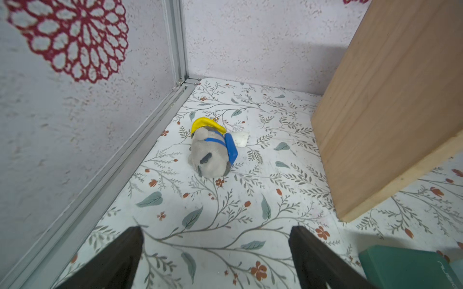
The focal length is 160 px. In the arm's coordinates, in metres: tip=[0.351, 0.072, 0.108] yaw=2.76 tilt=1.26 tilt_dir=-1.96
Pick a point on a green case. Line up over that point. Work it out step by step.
Green case: at (405, 267)
Spot straight below the gripper: (218, 269)
Offset right in the picture ≈ 0.187 m
Offset up in the picture ≈ -0.001 m
Picture right, in the arm's axes = (cos(yaw), sin(yaw)) = (cos(2.76), sin(2.76)) = (-0.928, 0.372)
Picture up, in the arm's axes = (-sin(yaw), cos(yaw)) = (-0.372, -0.928)
Move = offset right * picture right + offset up * picture up = 0.187 * (-0.928, 0.372) + (-0.001) * (-0.372, -0.928) = (-0.173, 0.070) m
Goal = tip + move = (0.351, 0.072) + (-0.173, 0.070) = (0.178, 0.142) m
Distance to move = sqrt((-0.173)^2 + 0.070^2) = 0.187 m
Lined up before the move (within 0.02 m)? 0.187 >= 0.02, so no
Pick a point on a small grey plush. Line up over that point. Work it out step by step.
Small grey plush: at (213, 150)
Spot straight below the gripper: (218, 269)
Offset right in the picture ≈ -0.009 m
Offset up in the picture ≈ 0.122 m
Picture right, in the arm's axes = (cos(yaw), sin(yaw)) = (cos(2.76), sin(2.76)) = (-0.928, 0.372)
Picture up, in the arm's axes = (-sin(yaw), cos(yaw)) = (-0.372, -0.928)
Move = offset right * picture right + offset up * picture up = -0.009 * (-0.928, 0.372) + 0.122 * (-0.372, -0.928) = (-0.037, -0.117) m
Goal = tip + move = (0.351, 0.072) + (-0.037, -0.117) = (0.314, -0.045) m
Distance to move = sqrt((-0.037)^2 + (-0.117)^2) = 0.123 m
Lined up before the move (within 0.02 m)? 0.123 >= 0.02, so no
